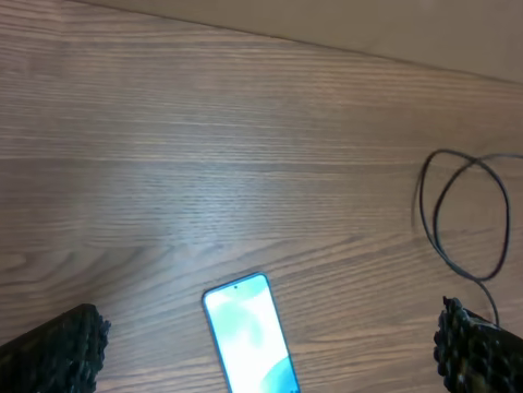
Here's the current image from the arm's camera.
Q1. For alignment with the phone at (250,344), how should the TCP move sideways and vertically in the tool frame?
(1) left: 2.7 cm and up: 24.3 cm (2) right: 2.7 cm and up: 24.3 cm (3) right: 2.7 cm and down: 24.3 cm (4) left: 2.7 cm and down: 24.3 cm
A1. (4)

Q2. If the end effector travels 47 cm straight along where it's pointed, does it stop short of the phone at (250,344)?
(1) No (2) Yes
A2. (1)

